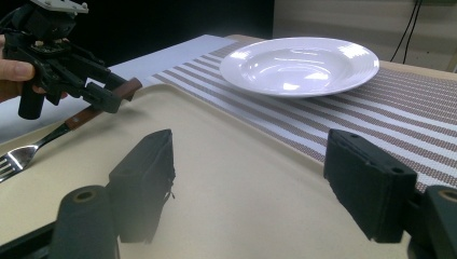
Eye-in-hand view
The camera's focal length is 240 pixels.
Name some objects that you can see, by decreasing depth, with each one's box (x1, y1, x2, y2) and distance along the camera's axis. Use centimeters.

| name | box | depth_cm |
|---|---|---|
| white plate | [220, 37, 379, 97] | 37.1 |
| striped placemat | [150, 42, 457, 191] | 25.3 |
| beige tray | [0, 85, 408, 259] | 19.3 |

